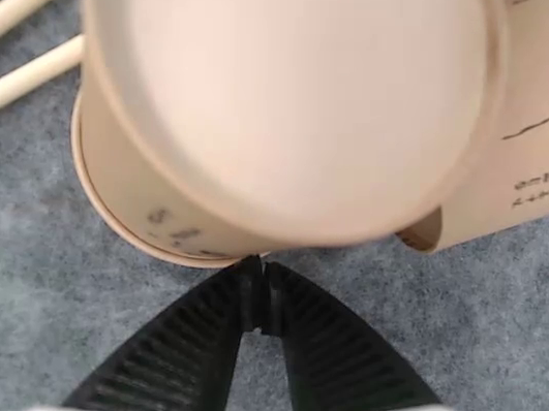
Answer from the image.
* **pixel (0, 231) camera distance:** 123 mm
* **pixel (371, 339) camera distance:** 100 mm
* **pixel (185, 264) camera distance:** 131 mm
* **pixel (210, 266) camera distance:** 134 mm
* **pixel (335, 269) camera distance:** 147 mm
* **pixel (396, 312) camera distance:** 153 mm
